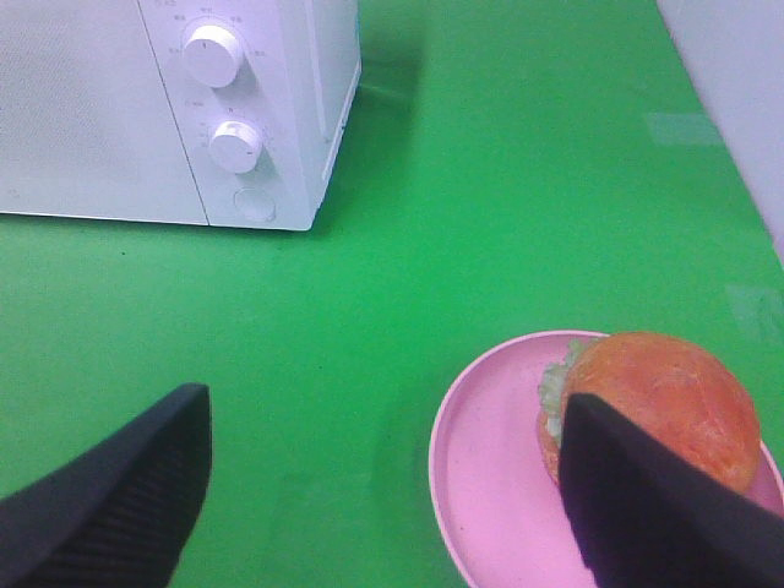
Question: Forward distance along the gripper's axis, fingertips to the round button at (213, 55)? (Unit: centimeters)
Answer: Looks like 32.9 cm.

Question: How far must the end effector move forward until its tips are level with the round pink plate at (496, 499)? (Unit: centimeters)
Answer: It's 20.6 cm.

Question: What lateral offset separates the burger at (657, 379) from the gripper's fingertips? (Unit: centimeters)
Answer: Close to 13.6 cm to the right.

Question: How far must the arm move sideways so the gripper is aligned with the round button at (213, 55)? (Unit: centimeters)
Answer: Around 11.1 cm to the left.

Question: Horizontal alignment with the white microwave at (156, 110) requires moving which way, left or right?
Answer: Looks like left.

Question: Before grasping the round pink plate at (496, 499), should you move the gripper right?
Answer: yes

